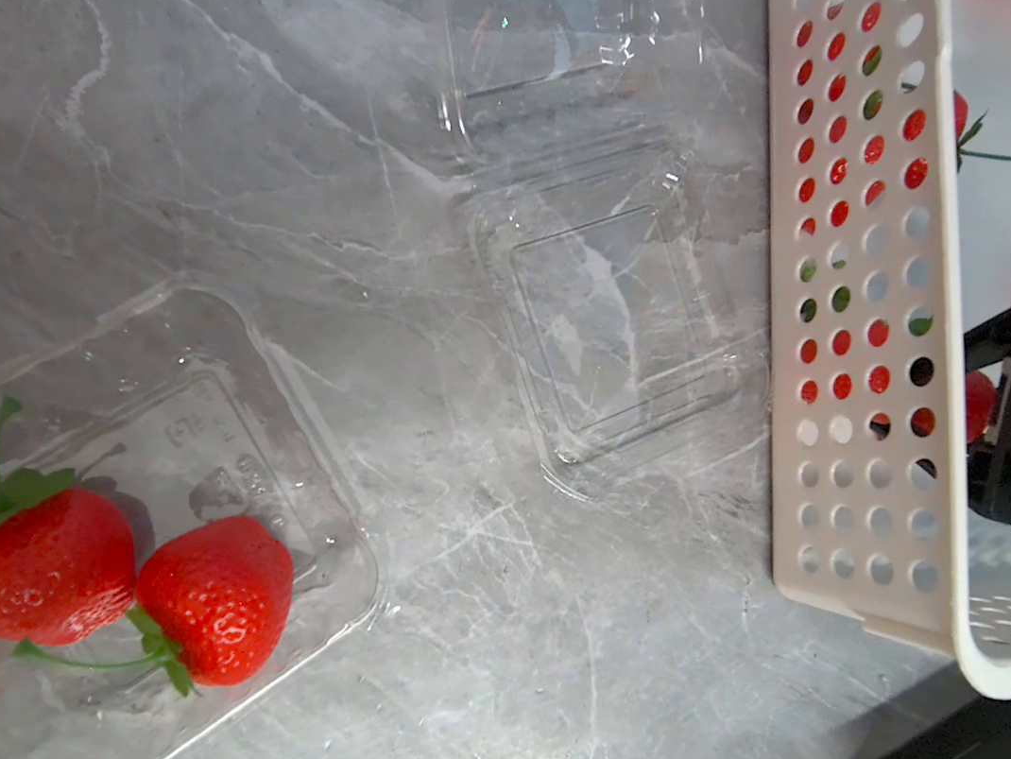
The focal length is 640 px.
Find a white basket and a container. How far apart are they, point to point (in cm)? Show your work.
White basket: at (891, 510), depth ≈ 20.4 cm
Container: at (166, 407), depth ≈ 19.5 cm
Gap in the image plane ≈ 23.1 cm
Depth gap = 20.4 - 19.5 = 0.9 cm
Total distance = sqrt(gap in the image plane^2 + depth gap^2) = sqrt(23.1^2 + 0.9^2) = 23.1 cm
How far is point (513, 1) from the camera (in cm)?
23.7
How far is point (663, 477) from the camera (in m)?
0.247
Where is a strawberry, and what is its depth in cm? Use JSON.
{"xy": [34, 565], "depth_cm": 15.3}
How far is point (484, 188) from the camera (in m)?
0.230
